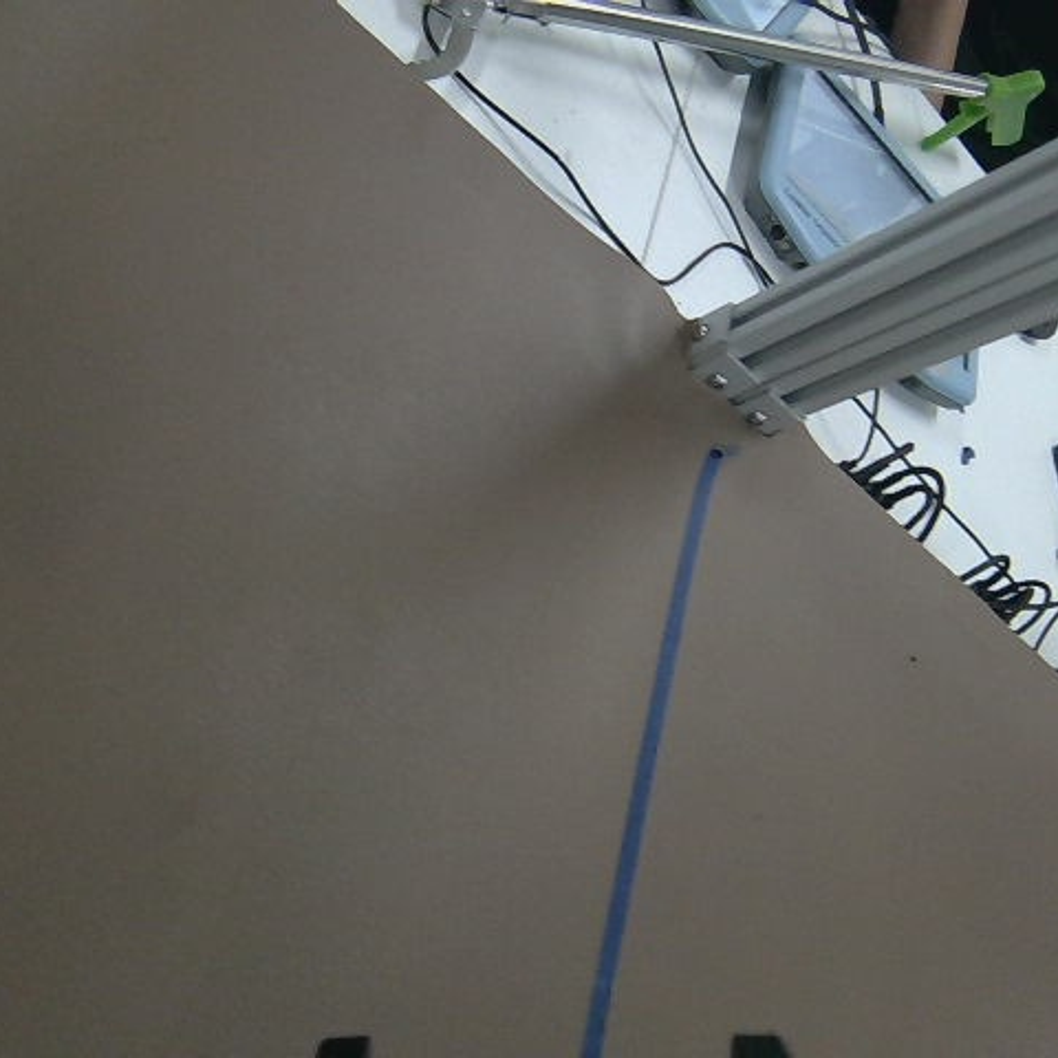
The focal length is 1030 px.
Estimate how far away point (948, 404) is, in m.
0.919
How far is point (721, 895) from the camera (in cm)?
42.2
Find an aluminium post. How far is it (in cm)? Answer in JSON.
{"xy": [922, 289], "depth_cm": 42.4}
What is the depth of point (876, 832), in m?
0.506
